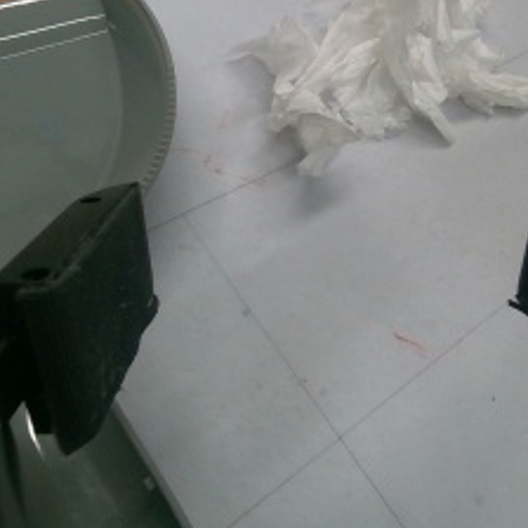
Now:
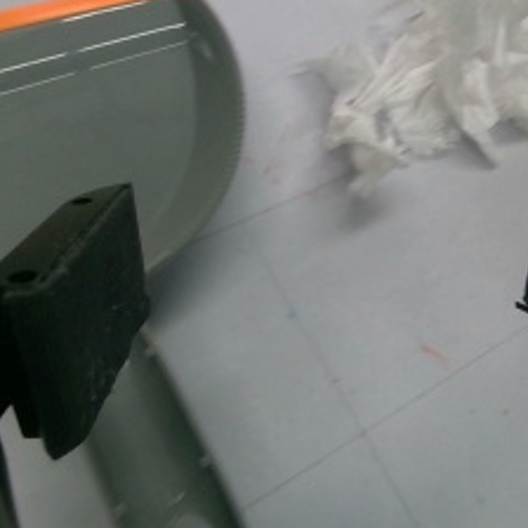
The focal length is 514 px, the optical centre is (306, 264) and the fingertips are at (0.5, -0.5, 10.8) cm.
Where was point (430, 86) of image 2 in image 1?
[374, 63]
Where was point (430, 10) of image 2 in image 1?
out of view
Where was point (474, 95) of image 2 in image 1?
[422, 70]
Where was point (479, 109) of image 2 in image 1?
[428, 84]
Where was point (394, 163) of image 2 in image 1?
[347, 138]
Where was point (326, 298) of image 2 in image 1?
[284, 291]
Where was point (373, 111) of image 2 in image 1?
[318, 91]
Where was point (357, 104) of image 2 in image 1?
[300, 83]
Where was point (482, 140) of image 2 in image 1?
[434, 115]
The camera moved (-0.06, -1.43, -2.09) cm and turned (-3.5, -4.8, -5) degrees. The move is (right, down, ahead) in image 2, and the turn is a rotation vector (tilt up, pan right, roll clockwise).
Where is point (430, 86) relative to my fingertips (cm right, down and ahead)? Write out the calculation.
Match in image 1: (374, 63)
Lens distortion: small
Corrected for the turn = (374, 63) rotated by (3.5, 4.8, 5) degrees = (440, 31)
Disparity in y = 31 - 86 = -55 px
Pixels from centre = 31 - 264 = -233 px
Depth = (focal length * move down - pixels from centre * move ahead) / disparity = (514 * (-1.43) - (-233) * (-2.09)) / (-55) = (-735.02 - 486.97) / (-55) = -1221.99 / (-55) = 22.2 cm
Right of the camera = (x - centre x) * depth / focal length = (430 - 306) * 22.2 / 514 = 5.4 cm
Down from the camera = (y - centre y) * depth / focal length = (86 - 264) * 22.2 / 514 = -7.7 cm
Offset = (right, down, depth) - fingertips = (5.4, -7.7, 22.2) - (0.5, -0.5, 10.8) = (4.9, -7.2, 11.4) cm
If I closed now, would that point be between the fingertips? no
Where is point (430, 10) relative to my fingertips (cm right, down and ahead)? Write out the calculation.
Match in image 1: out of view, so can't triangulate
Depth ≈ 23.0 cm
Right of the camera = (x - centre x) * depth / focal length = (430 - 306) * 23.0 / 514 = 5.5 cm
Down from the camera = (y - centre y) * depth / focal length = (10 - 264) * 23.0 / 514 = -11.4 cm
Offset = (right, down, depth) - fingertips = (5.5, -11.4, 23.0) - (0.5, -0.5, 10.8) = (5.0, -10.9, 12.2) cm
If I closed now, would that point be between the fingertips? no
